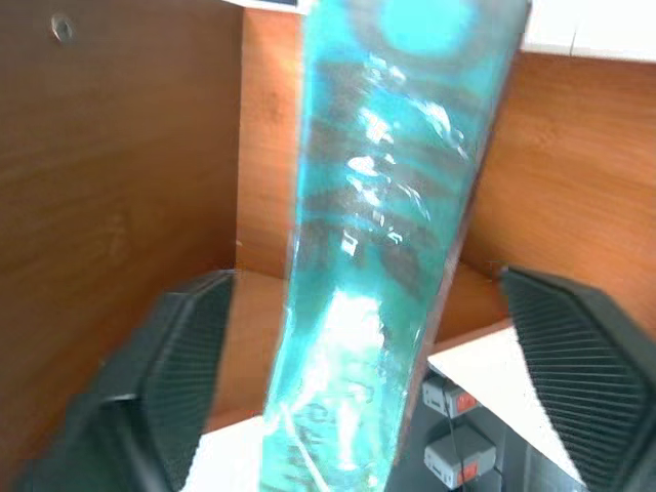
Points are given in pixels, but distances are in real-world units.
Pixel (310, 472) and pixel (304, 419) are 18 mm apart.
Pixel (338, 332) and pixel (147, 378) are 51 mm apart.
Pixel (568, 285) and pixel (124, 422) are 86 mm apart.
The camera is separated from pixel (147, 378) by 61 mm.
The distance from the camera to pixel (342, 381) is 106 mm.
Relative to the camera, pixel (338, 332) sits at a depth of 103 mm.
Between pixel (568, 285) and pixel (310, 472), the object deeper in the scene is pixel (310, 472).
